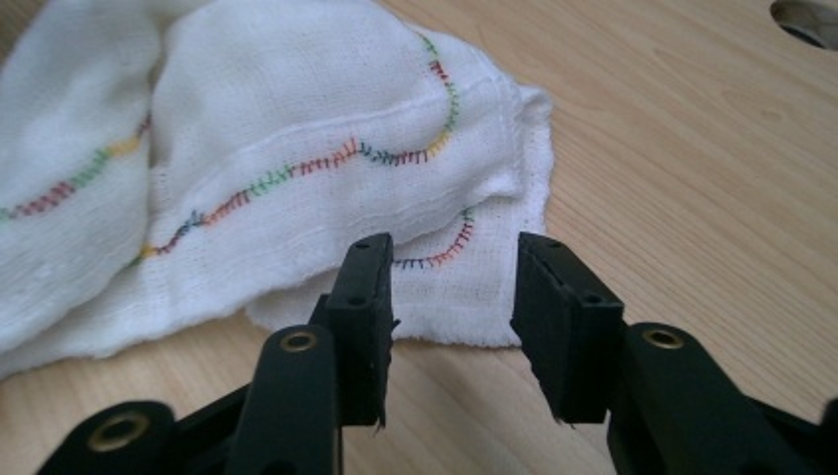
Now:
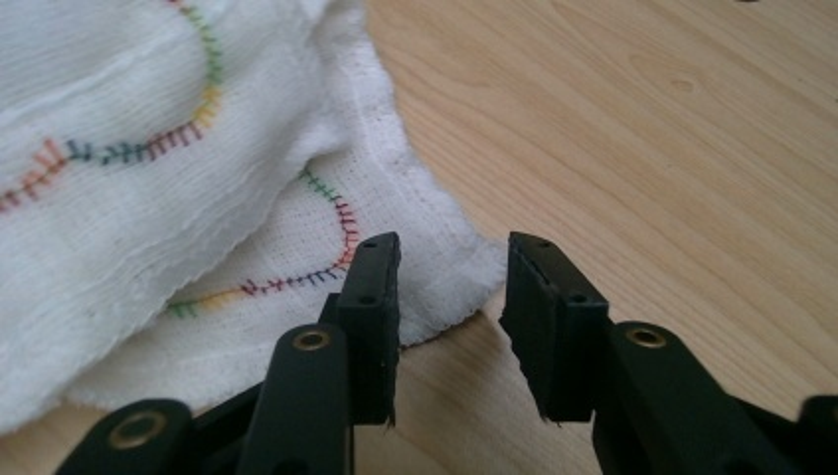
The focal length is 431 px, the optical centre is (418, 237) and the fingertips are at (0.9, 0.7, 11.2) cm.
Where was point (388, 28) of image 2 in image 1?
[524, 66]
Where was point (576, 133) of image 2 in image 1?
[673, 147]
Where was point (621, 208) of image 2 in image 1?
[712, 205]
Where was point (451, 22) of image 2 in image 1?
[572, 63]
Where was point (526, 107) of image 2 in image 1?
[632, 126]
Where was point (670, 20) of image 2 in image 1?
[761, 64]
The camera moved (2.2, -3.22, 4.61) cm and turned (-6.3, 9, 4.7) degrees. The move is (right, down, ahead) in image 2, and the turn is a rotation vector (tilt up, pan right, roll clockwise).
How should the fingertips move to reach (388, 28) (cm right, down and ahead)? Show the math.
Match in image 1: (524, 66)
Lens distortion: small
With the camera's turn undone = (524, 66) rotated by (6.3, -9, -4.7) degrees = (441, 8)
Parallax in x = 441 - 388 = 53 px
Pixels from centre = 441 - 418 = 23 px
Depth = (focal length * move right - pixels from centre * move ahead) / parallax = (431 * 2.2 - 23 * 4.61) / 53 = (948.2 - 106.03) / 53 = 842.17 / 53 = 15.9 cm
Right of the camera = (x - centre x) * depth / focal length = (388 - 418) * 15.9 / 431 = -1.1 cm
Down from the camera = (y - centre y) * depth / focal length = (28 - 237) * 15.9 / 431 = -7.7 cm
From the fingertips = (right, down, depth) - fingertips = (-1.1, -7.7, 15.9) - (0.9, 0.7, 11.2) = (-2.0, -8.4, 4.7) cm
Is that point where the fingertips would close? no
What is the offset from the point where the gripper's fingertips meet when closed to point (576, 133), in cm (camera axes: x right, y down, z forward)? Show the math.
Match in image 1: (673, 147)
Lens distortion: small
With the camera's turn undone = (673, 147) rotated by (6.3, -9, -4.7) degrees = (585, 88)
Parallax in y = 88 - 133 = -45 px
Pixels from centre = 88 - 237 = -149 px
Depth = (focal length * move down - pixels from centre * move ahead) / parallax = (431 * (-3.22) - (-149) * 4.61) / (-45) = (-1387.82 - (-686.89)) / (-45) = -700.93 / (-45) = 15.6 cm
Right of the camera = (x - centre x) * depth / focal length = (576 - 418) * 15.6 / 431 = 5.7 cm
Down from the camera = (y - centre y) * depth / focal length = (133 - 237) * 15.6 / 431 = -3.8 cm
From the fingertips = (right, down, depth) - fingertips = (5.7, -3.8, 15.6) - (0.9, 0.7, 11.2) = (4.8, -4.5, 4.4) cm
Is that point where the fingertips would close? no
